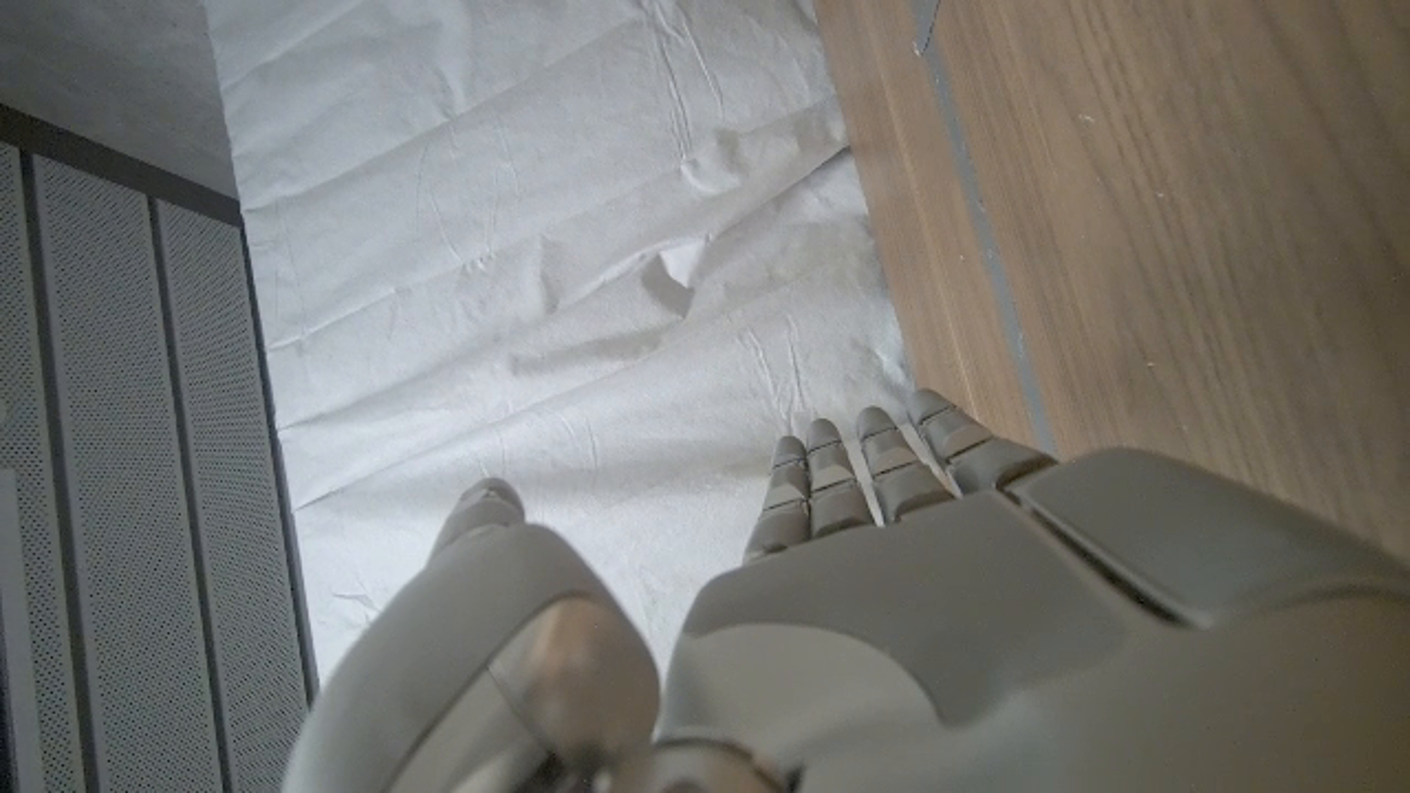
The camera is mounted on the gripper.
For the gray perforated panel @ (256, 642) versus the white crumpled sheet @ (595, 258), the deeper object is the gray perforated panel.
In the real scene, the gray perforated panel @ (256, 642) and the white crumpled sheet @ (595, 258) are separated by 127.5 cm, point to point.
